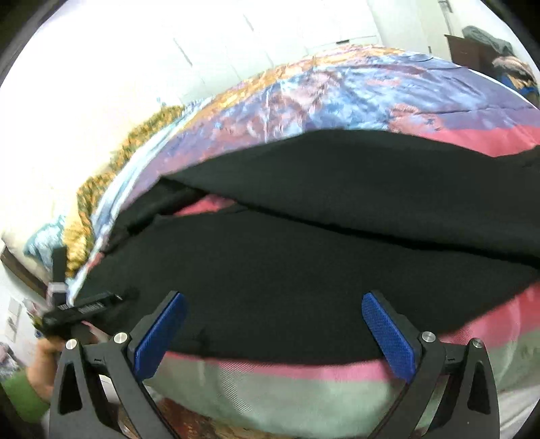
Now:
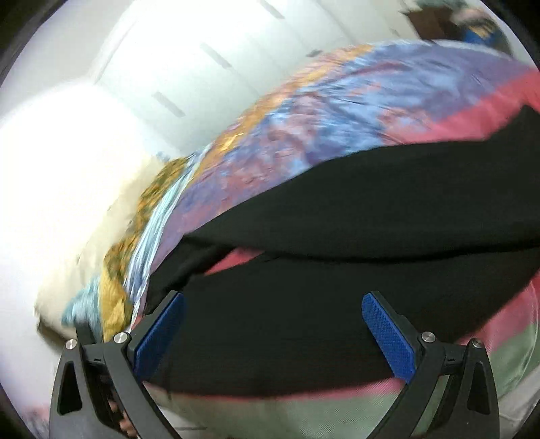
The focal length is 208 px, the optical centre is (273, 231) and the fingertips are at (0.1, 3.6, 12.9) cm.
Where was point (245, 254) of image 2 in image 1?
[218, 201]
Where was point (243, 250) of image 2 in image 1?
[216, 197]
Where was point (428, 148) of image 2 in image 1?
[434, 144]
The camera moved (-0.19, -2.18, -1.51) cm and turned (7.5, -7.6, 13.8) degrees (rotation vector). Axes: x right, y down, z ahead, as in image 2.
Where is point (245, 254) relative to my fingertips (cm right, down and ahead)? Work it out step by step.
Match in image 1: (218, 201)
Lens distortion: small
Corrected for the turn = (218, 201) rotated by (-7.5, 7.6, -13.8) degrees = (245, 239)
Shift in y = 239 - 254 = -15 px
Pixels from centre = 239 - 231 = 8 px
Depth = (focal length × move down - pixels from centre × move ahead) / shift = (208 × (-2.18) - 8 × (-1.51)) / (-15) = (-453.44 - (-12.08)) / (-15) = -441.36 / (-15) = 29.4 cm
Right of the camera = (x - centre x) × depth / focal length = (245 - 273) × 29.4 / 208 = -4.0 cm
Down from the camera = (y - centre y) × depth / focal length = (254 - 231) × 29.4 / 208 = 3.3 cm
From the fingertips = (right, down, depth) - fingertips = (-4.0, 3.3, 29.4) - (0.1, 3.6, 12.9) = (-4.1, -0.3, 16.5) cm
Would closing now pinch that exact spot? no
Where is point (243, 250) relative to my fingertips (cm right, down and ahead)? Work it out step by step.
Match in image 1: (216, 197)
Lens distortion: too large to triangulate
Depth by eye ≈ 31.1 cm
Right of the camera = (x - centre x) × depth / focal length = (243 - 273) × 31.1 / 208 = -4.5 cm
Down from the camera = (y - centre y) × depth / focal length = (250 - 231) × 31.1 / 208 = 2.8 cm
From the fingertips = (right, down, depth) - fingertips = (-4.5, 2.8, 31.1) - (0.1, 3.6, 12.9) = (-4.6, -0.8, 18.2) cm
Would closing now pinch that exact spot? no
